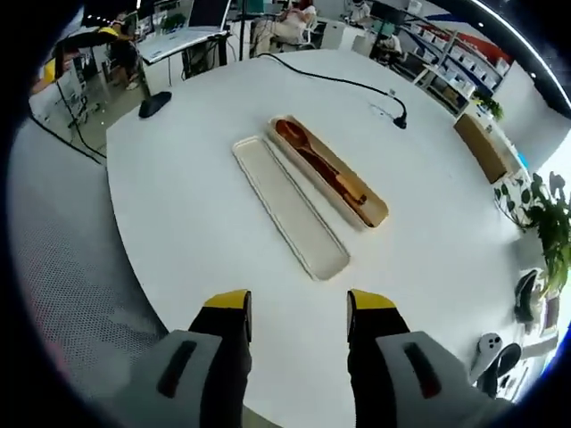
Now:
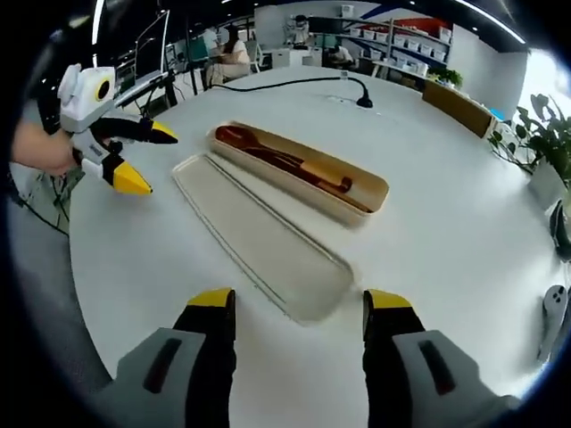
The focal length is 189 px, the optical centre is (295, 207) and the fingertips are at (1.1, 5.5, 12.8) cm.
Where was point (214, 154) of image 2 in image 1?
[270, 142]
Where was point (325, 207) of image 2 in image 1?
[343, 211]
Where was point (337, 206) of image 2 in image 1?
[351, 215]
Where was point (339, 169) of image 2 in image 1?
[360, 188]
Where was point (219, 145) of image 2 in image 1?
[276, 137]
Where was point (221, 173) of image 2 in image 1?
[273, 157]
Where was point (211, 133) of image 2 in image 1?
[272, 122]
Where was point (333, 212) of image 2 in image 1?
[348, 217]
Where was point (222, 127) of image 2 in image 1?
[282, 121]
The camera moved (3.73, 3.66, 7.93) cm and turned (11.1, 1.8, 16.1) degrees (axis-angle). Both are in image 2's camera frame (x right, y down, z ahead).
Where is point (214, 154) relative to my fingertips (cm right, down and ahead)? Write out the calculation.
Same point in image 1: (270, 142)
Lens distortion: too large to triangulate
Depth ≈ 23.5 cm
Right of the camera ≈ -11.1 cm
Down from the camera ≈ -7.2 cm
Offset = (right, down, depth) − fingertips = (-11.1, -7.2, 23.5) − (1.1, 5.5, 12.8) = (-12.2, -12.7, 10.7) cm
Between the fingers? no
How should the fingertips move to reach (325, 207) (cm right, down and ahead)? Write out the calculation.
Same point in image 1: (343, 211)
Lens distortion: small
With the camera's turn undone = (343, 211) rotated by (-11.1, -1.8, -16.1) degrees = (342, 235)
Shift in y = 235 − 207 = 28 px
Pixels from centre = 235 − 207 = 28 px
Depth = (focal length × move down − pixels from centre × move ahead) / shift = (189 × 3.66 − 28 × 7.93) / 28 = (691.74 − 222.04) / 28 = 469.7 / 28 = 16.8 cm
Right of the camera = (x − centre x) × depth / focal length = (325 − 295) × 16.8 / 189 = 2.7 cm
Down from the camera = (y − centre y) × depth / focal length = (207 − 207) × 16.8 / 189 = 0.0 cm
Offset = (right, down, depth) − fingertips = (2.7, 0.0, 16.8) − (1.1, 5.5, 12.8) = (1.6, -5.5, 4.0) cm
Between the fingers? no
